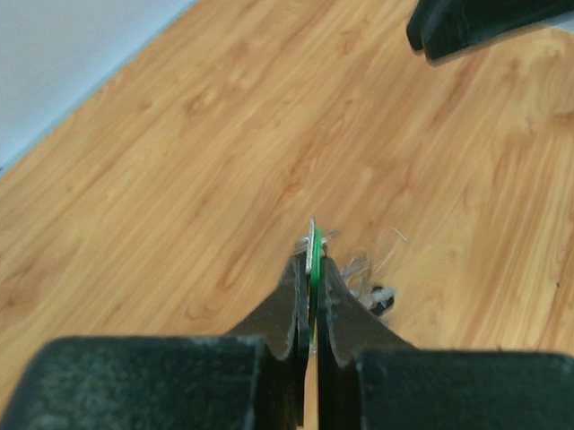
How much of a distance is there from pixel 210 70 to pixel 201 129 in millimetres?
111

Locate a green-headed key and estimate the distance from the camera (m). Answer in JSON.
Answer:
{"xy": [315, 255], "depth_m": 0.126}

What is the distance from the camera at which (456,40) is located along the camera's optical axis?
0.132m

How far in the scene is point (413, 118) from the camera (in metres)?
0.479

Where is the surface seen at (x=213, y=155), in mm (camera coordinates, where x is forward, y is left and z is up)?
(491, 91, 74)

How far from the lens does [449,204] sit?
415 millimetres

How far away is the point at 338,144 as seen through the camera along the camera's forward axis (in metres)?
0.473

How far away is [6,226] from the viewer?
1.575ft

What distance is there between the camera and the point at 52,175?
510 millimetres

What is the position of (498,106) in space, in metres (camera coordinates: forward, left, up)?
(0.472, -0.268, 0.138)

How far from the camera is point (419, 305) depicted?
0.367 m

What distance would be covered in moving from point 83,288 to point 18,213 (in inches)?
5.76

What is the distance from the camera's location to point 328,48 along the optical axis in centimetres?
56.2

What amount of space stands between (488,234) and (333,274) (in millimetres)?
335

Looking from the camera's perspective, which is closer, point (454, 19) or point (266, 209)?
point (454, 19)

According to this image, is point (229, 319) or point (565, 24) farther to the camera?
point (565, 24)

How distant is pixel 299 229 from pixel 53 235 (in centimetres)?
28.5

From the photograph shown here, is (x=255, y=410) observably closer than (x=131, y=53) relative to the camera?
Yes
